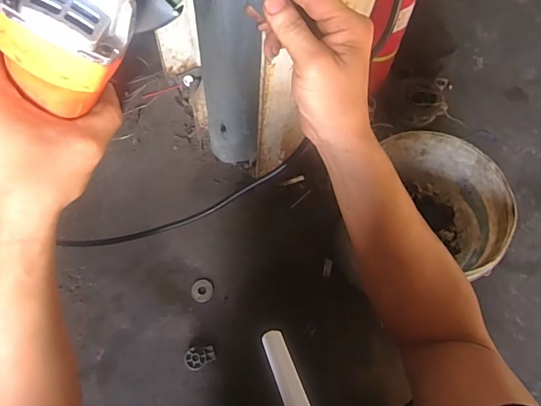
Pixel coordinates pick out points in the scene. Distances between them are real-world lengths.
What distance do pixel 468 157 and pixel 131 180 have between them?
67.8 cm

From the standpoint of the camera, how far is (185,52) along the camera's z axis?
3.358 ft

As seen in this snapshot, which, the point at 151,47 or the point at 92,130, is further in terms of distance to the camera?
the point at 151,47

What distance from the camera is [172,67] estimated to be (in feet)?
3.39

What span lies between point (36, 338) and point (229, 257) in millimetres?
587

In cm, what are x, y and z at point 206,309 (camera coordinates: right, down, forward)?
(-12.7, 20.8, 82.1)

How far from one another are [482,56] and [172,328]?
105.5 centimetres

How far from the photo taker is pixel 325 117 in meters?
0.32

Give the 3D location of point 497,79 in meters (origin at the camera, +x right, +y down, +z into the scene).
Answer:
(0.600, -0.326, 1.133)

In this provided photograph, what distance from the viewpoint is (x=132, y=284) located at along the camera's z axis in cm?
85.4

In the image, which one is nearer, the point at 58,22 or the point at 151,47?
the point at 58,22

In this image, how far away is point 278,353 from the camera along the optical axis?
797mm

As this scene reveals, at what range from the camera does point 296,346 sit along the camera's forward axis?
0.81 metres

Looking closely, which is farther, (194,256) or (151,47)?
(151,47)

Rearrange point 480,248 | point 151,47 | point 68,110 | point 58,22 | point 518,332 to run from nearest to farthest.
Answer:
point 58,22, point 68,110, point 480,248, point 518,332, point 151,47

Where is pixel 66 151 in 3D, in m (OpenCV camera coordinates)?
(-0.128, -0.032, 0.260)

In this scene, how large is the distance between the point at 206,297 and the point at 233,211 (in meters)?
0.19

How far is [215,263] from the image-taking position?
2.823 feet

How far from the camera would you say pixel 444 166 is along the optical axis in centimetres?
79.5

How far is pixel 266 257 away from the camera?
87.1cm

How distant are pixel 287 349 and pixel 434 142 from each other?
46.5cm

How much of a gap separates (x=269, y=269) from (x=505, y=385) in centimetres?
55.2

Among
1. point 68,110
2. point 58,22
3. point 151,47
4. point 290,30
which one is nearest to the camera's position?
point 58,22
